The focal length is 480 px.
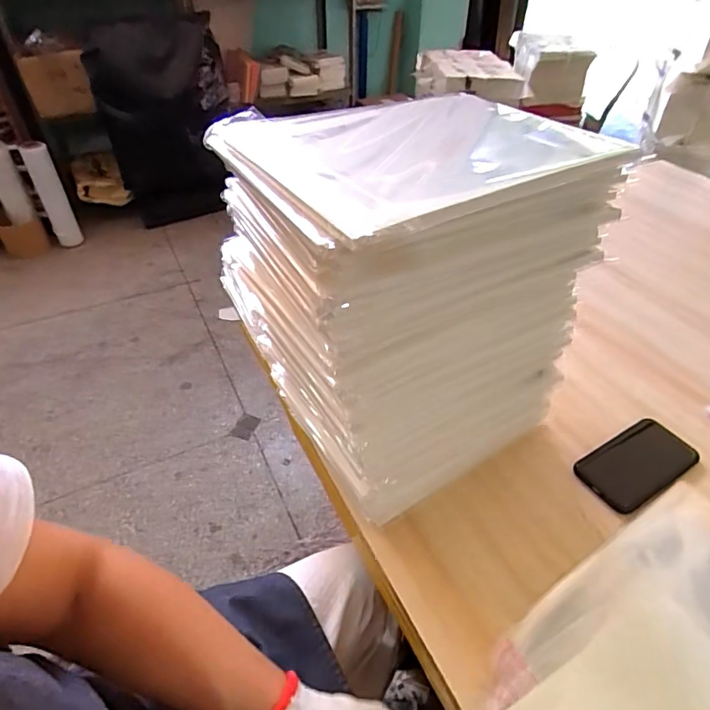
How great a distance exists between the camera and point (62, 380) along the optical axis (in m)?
1.83

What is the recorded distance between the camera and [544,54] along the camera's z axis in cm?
210.8

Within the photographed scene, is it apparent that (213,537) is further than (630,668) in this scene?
Yes

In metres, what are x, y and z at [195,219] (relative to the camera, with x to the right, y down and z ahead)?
(-0.860, -0.729, 2.612)

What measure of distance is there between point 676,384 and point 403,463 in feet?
1.55

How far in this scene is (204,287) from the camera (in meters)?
2.22

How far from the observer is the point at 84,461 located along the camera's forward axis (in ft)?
5.05

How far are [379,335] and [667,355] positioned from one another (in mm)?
603

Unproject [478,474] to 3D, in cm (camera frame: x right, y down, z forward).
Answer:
(14.7, 14.2, 57.6)

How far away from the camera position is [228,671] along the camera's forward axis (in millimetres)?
369

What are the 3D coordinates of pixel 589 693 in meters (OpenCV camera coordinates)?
(0.203, 0.294, 0.421)

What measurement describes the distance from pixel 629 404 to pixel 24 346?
2237mm

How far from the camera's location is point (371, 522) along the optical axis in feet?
1.74

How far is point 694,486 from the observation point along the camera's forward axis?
22.69 inches

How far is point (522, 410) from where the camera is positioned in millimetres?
552

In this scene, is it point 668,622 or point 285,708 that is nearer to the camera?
point 285,708

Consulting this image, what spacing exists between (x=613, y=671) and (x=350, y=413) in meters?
0.33

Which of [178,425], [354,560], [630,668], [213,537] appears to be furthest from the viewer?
[178,425]

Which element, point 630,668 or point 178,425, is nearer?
point 630,668

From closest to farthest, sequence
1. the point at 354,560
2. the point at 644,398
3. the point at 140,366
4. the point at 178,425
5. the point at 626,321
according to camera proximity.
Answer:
the point at 354,560 → the point at 644,398 → the point at 626,321 → the point at 178,425 → the point at 140,366

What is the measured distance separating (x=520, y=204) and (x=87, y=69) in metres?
2.64

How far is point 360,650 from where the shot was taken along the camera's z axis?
0.57m

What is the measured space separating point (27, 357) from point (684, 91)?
9.816 feet
